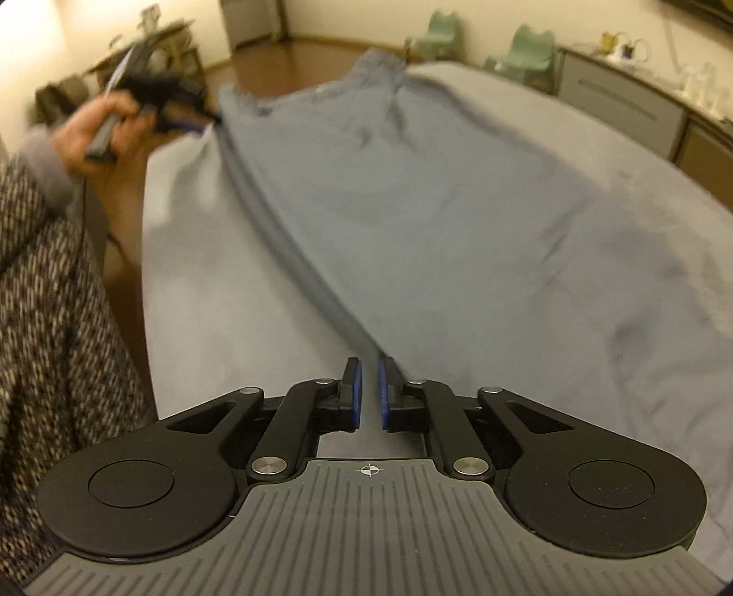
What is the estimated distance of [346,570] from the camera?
0.040 metres

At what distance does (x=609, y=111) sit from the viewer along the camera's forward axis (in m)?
1.041

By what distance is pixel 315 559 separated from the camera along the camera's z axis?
0.137 feet

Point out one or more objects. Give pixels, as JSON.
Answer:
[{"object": "table", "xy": [220, 284]}, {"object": "trousers", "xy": [435, 206]}]

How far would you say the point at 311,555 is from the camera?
42 mm

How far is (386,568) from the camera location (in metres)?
0.041

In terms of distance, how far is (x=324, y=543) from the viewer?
45 millimetres

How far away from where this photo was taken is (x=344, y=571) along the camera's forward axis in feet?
0.131

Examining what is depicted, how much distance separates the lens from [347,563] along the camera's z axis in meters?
0.041
